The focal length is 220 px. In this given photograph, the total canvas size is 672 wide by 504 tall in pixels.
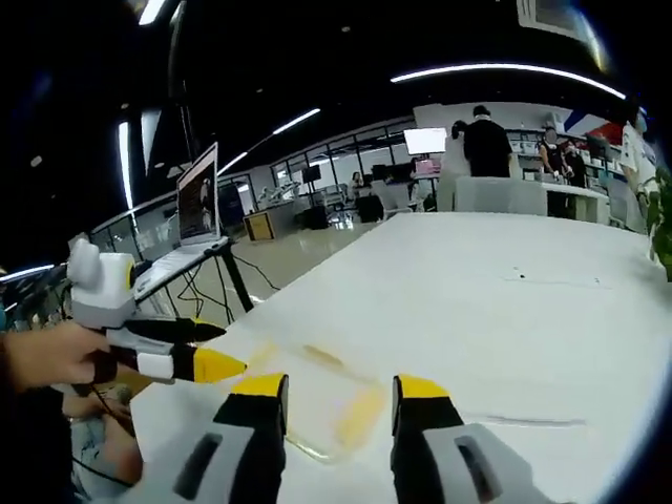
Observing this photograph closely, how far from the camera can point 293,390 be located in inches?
9.28

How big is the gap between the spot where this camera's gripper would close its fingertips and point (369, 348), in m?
0.163

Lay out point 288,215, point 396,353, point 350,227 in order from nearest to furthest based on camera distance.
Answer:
point 396,353 → point 350,227 → point 288,215

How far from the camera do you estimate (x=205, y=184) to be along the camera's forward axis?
1.450 ft

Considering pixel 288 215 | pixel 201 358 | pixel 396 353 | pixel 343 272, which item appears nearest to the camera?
pixel 201 358

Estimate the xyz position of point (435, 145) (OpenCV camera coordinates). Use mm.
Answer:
(1243, -1553, 2308)

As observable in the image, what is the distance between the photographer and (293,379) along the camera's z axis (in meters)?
0.252

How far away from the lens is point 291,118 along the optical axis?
3.650 meters

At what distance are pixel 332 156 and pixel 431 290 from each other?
5315 millimetres

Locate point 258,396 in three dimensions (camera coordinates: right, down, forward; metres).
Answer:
(-0.035, 0.057, 0.081)

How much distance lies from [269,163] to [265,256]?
11.106 ft

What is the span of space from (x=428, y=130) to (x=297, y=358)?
2.962 meters

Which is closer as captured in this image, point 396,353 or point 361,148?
point 396,353

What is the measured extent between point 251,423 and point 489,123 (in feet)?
7.367

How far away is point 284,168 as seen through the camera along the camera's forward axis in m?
5.310

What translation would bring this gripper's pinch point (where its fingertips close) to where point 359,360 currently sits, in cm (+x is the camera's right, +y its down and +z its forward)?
(1.7, 6.3, 13.3)

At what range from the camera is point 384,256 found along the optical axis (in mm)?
553

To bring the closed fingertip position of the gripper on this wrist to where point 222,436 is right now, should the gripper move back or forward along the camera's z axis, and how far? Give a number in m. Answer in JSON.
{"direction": "back", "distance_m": 0.078}

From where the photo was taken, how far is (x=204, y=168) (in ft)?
1.444

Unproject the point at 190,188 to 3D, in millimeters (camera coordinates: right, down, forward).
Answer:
(-420, -225, 501)

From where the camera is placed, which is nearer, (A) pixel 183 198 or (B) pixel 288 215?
(A) pixel 183 198

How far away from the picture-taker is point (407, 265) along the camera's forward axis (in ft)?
1.568

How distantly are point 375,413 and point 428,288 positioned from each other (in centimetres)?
25.2

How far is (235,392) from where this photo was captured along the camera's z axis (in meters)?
0.082

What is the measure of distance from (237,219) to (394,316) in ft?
18.681

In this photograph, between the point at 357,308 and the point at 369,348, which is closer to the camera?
the point at 369,348

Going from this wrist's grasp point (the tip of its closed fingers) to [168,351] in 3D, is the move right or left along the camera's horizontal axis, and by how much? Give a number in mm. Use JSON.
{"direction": "left", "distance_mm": 140}
